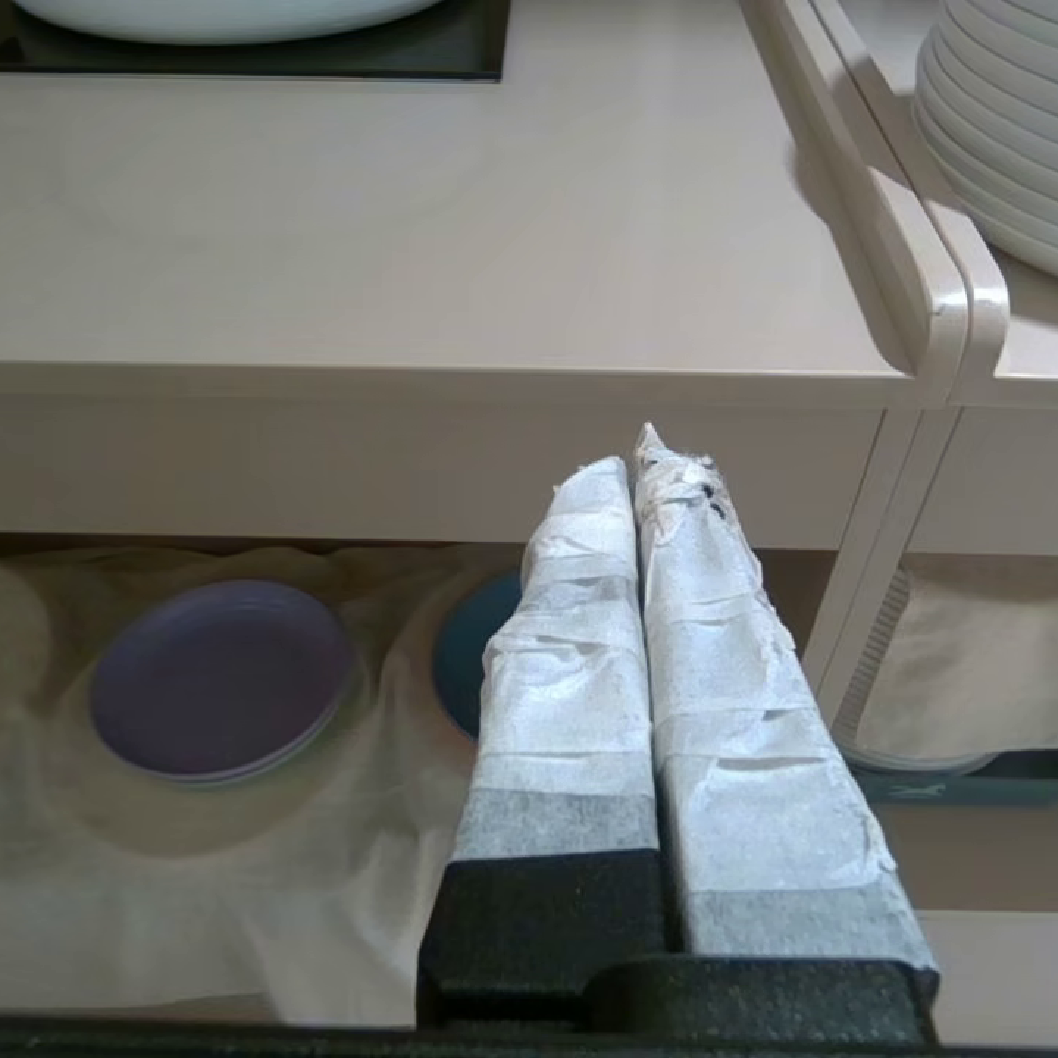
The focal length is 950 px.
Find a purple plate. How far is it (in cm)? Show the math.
Pixel: (222, 678)
Endpoints: (114, 753), (329, 609)
Size in the image = sqrt((329 - 114)^2 + (753 - 609)^2) = 259 px
Actual size: about 18.5 cm
Depth = focal length * actual size / size in the image = 950 * 18.5 / 259 = 67.9 cm
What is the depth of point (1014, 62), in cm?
35.5
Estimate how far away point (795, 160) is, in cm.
45.6
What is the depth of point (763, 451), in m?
0.374
